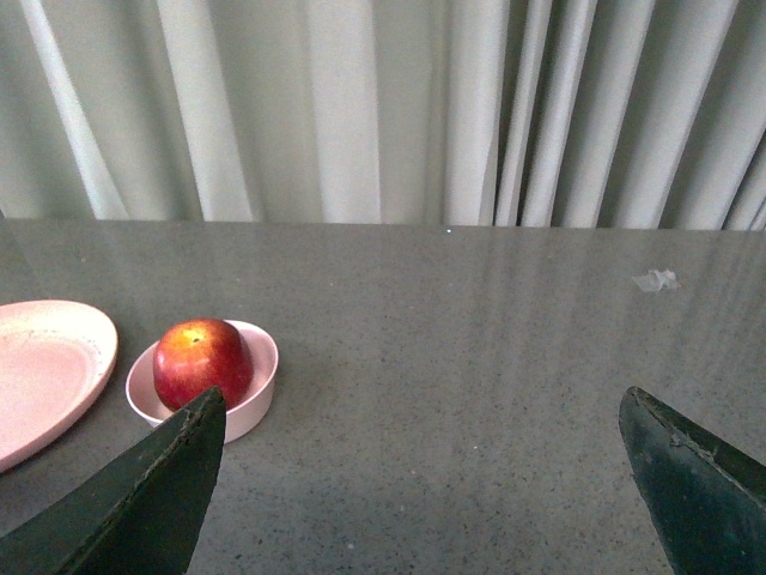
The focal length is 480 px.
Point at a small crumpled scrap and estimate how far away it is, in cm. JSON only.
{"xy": [655, 280], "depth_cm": 57.3}
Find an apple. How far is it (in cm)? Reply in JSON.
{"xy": [202, 362], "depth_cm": 35.3}
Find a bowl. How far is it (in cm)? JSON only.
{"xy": [255, 395], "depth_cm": 35.5}
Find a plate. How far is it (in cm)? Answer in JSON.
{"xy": [49, 373], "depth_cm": 43.1}
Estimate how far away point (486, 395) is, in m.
0.414
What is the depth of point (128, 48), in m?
0.594
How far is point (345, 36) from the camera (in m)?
0.558
